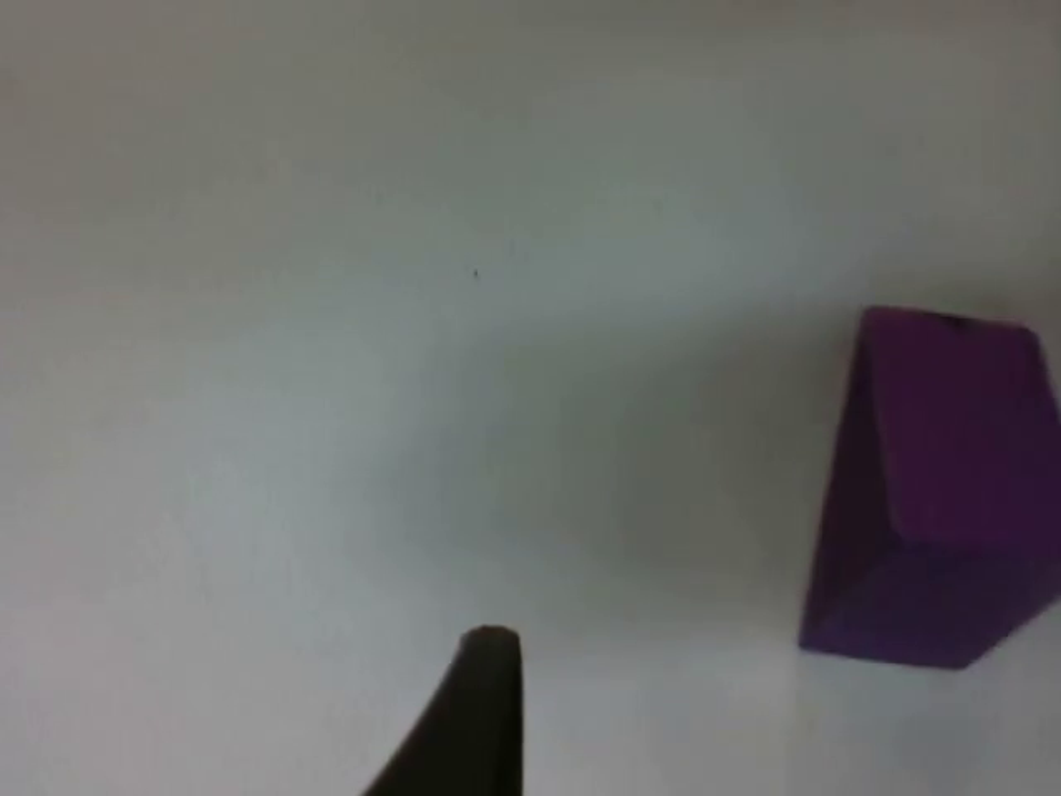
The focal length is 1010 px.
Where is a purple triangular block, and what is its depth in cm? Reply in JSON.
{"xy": [929, 488], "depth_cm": 14.9}
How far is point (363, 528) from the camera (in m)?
0.171
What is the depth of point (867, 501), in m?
0.156
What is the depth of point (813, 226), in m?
0.168
